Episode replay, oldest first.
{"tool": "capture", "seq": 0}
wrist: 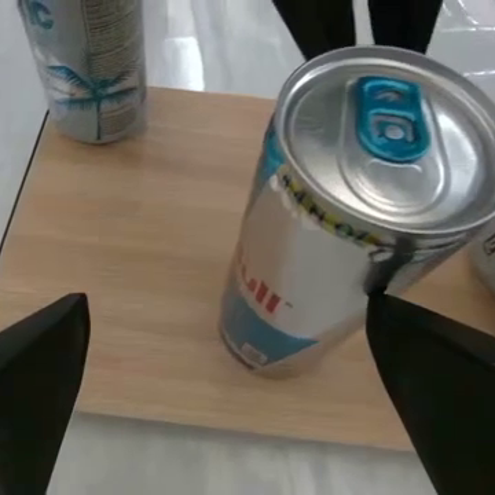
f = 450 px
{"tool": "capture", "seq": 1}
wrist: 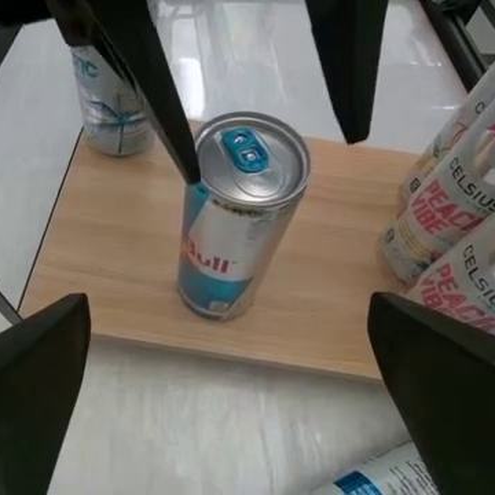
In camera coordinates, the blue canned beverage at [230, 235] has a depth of 20.4 cm.
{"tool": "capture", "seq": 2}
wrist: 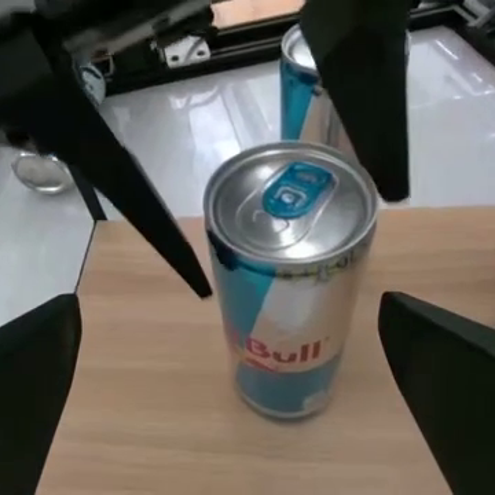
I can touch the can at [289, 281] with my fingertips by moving 1.9 cm right, 0.1 cm up and 2.1 cm forward.
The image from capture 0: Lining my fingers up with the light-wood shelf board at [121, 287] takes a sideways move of 4.3 cm left.
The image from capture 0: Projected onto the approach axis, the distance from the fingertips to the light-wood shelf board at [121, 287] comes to 10.4 cm.
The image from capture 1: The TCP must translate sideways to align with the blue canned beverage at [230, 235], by 0.9 cm right.
